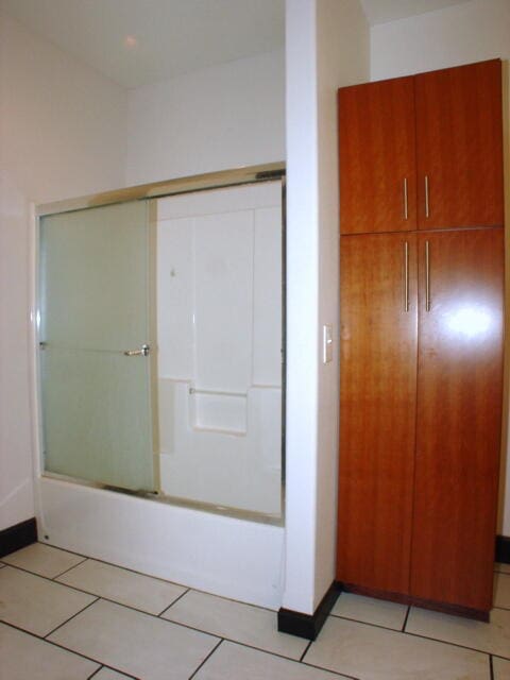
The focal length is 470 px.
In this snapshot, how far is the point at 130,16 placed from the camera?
229 cm

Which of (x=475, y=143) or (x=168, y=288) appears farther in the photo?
(x=168, y=288)

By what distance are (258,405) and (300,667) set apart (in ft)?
4.76

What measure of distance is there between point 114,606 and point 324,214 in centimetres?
173

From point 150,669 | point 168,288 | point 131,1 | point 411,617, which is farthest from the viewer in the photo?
point 168,288

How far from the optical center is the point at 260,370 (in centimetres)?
281

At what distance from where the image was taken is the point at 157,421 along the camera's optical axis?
2.35 meters

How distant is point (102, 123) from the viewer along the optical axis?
9.46ft

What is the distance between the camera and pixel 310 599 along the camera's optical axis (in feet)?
5.42

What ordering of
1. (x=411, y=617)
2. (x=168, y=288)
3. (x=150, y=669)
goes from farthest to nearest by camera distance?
(x=168, y=288) > (x=411, y=617) > (x=150, y=669)

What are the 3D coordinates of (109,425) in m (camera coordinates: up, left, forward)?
(-0.43, 0.73, 2.34)

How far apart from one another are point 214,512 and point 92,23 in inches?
95.8

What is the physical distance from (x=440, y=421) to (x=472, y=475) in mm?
220

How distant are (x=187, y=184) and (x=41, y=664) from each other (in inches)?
72.5

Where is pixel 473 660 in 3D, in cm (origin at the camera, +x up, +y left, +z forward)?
(-107, -73, 155)

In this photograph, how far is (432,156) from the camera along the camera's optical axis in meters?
1.73

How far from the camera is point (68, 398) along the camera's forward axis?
2.43 meters

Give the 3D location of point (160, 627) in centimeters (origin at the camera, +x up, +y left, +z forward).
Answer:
(-106, 35, 172)

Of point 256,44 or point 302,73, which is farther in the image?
point 256,44

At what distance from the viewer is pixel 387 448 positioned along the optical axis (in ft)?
5.99

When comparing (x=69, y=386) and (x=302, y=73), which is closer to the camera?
(x=302, y=73)

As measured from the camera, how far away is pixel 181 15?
2.28m

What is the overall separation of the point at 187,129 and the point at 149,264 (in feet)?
3.78
